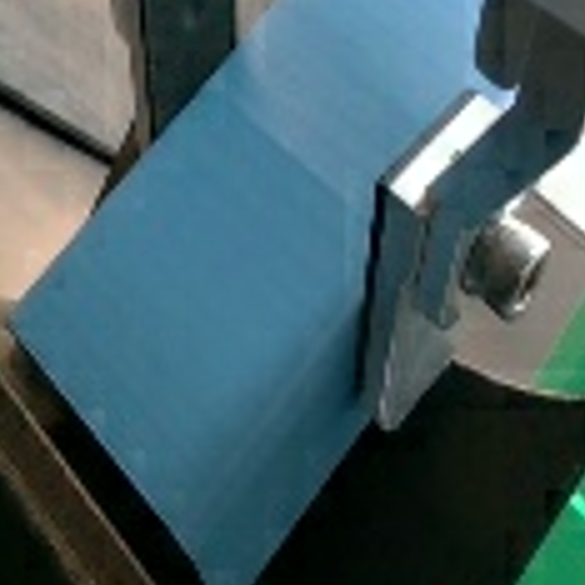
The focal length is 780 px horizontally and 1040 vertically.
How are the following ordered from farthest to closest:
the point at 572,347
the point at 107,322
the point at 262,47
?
the point at 572,347 > the point at 262,47 > the point at 107,322

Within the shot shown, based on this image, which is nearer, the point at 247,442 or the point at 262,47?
the point at 247,442

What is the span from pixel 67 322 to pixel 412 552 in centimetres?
7.6

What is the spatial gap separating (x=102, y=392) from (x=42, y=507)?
0.038 meters

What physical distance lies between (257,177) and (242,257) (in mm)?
12

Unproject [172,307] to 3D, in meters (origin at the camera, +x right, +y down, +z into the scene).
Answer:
(-0.019, 0.002, 0.123)

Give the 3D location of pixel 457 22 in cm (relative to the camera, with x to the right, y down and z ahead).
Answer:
(2.9, -3.5, 14.3)

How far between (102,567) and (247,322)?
48mm

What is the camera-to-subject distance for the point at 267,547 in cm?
13.0

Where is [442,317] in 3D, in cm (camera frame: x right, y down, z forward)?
(2.1, 0.3, 11.1)

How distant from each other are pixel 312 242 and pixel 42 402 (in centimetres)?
5.7

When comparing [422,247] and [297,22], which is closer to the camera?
[422,247]

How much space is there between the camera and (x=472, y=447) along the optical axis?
0.151 m

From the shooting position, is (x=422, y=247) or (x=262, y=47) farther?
(x=262, y=47)

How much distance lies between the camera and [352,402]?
0.134 metres

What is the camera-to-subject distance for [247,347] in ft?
0.389

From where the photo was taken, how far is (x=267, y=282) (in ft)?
0.404

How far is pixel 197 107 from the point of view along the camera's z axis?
0.141m

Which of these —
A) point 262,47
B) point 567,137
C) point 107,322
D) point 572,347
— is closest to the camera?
point 567,137

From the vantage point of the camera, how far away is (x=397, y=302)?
112 millimetres

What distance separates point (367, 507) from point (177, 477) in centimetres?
6.0

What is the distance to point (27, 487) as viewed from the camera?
3.19 inches

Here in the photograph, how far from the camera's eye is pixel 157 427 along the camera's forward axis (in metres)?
0.114
